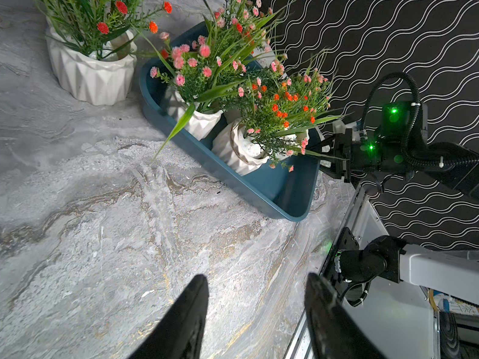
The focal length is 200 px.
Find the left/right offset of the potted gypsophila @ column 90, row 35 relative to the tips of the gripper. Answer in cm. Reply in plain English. 18.8 centimetres to the left or so.
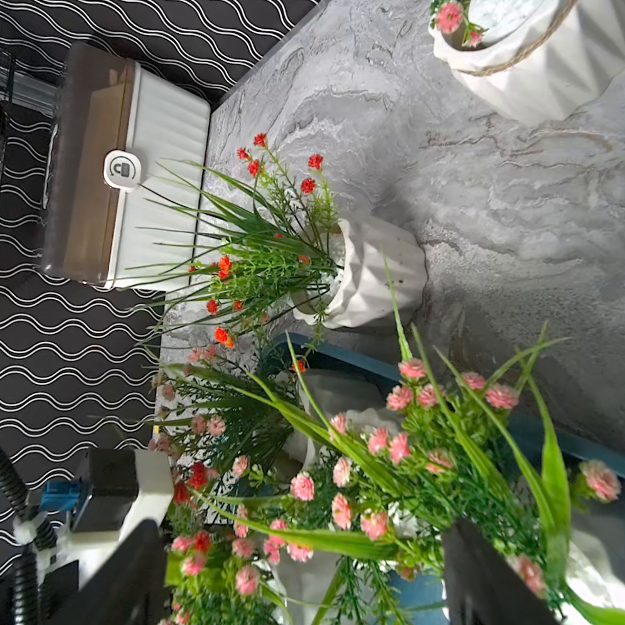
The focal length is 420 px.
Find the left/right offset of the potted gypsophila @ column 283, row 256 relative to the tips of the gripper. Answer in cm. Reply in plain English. 1.7 centimetres to the left or so.
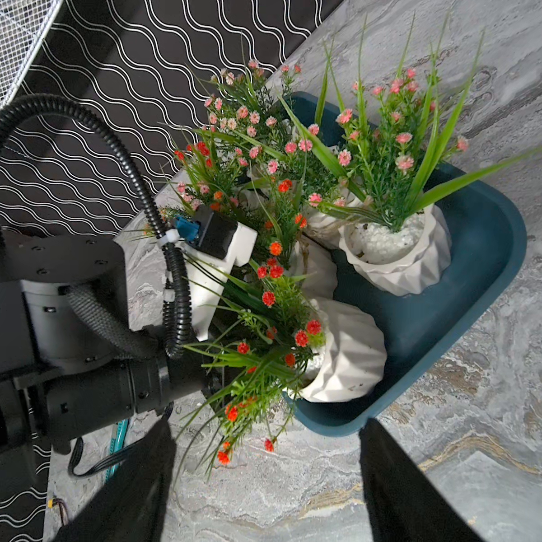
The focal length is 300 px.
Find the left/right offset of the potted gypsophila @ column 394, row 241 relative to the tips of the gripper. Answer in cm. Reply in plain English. 11.3 centimetres to the right or so.
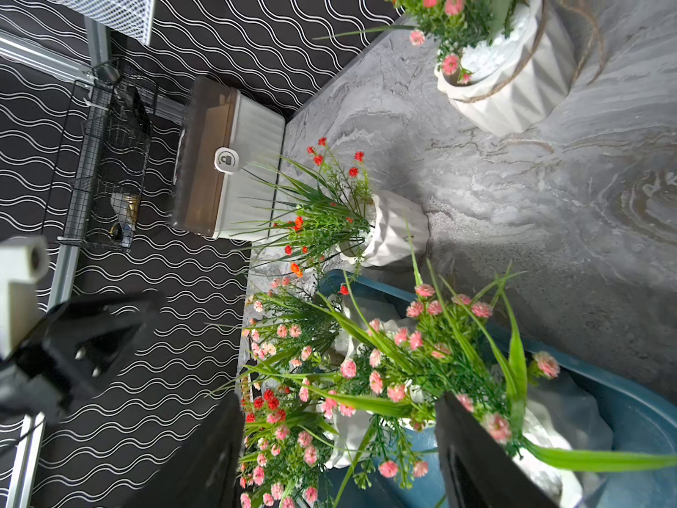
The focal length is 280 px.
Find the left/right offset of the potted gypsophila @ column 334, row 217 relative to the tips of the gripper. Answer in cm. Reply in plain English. 0.9 centimetres to the left or so.
